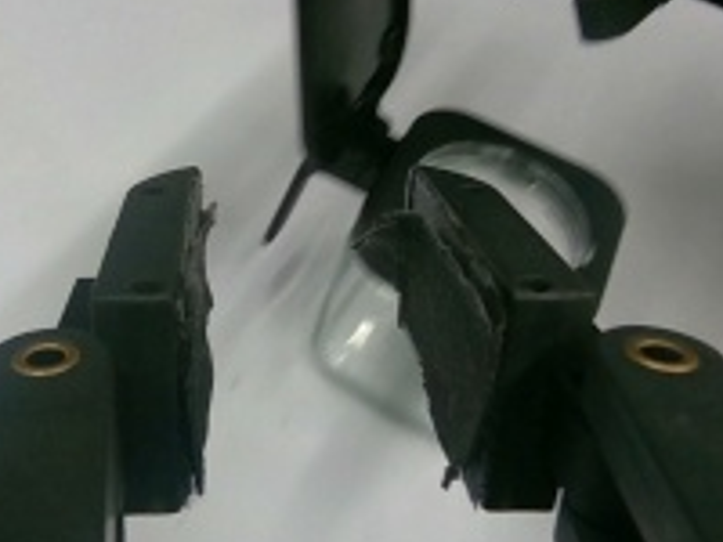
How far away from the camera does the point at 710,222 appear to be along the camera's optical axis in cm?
40.2

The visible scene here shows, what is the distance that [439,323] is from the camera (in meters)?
0.100

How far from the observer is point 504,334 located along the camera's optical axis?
0.082 meters

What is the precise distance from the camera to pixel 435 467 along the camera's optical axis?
0.286 m

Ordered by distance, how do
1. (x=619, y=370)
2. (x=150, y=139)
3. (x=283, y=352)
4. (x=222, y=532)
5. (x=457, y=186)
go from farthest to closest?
1. (x=150, y=139)
2. (x=283, y=352)
3. (x=222, y=532)
4. (x=457, y=186)
5. (x=619, y=370)

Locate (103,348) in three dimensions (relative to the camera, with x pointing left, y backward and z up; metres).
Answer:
(0.025, -0.073, -0.007)

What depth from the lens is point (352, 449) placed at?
28.1 centimetres

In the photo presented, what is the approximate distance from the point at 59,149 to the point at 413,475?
0.197 metres

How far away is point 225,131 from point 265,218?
5.3cm

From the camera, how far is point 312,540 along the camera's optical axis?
0.258 metres

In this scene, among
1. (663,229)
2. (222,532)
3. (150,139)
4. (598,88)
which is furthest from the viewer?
(598,88)

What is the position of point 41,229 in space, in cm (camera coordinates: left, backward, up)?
(12.7, -29.8, 1.6)

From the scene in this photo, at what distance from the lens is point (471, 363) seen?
90 mm

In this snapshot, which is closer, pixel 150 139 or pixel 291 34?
pixel 150 139

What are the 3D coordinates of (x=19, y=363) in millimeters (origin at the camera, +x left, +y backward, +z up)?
(32, -70, -9)

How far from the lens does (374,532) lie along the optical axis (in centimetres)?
26.5

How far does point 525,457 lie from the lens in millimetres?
88

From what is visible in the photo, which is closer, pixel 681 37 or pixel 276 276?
pixel 276 276

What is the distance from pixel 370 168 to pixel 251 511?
0.118m

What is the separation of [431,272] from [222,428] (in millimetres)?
187

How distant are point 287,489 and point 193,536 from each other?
35mm

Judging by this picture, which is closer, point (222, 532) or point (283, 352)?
point (222, 532)

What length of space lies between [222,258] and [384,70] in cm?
10.5
